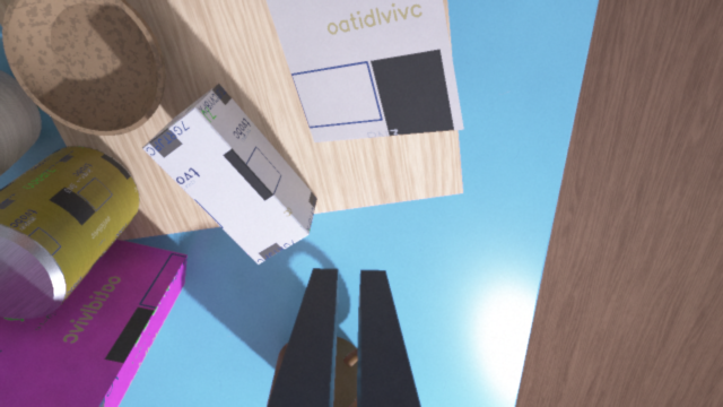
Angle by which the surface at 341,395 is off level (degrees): 90
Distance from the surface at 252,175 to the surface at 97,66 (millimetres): 132
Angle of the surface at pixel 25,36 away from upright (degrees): 33
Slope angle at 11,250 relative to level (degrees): 0
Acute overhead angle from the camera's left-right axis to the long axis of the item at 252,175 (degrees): 55
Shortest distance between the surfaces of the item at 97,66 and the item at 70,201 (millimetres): 23
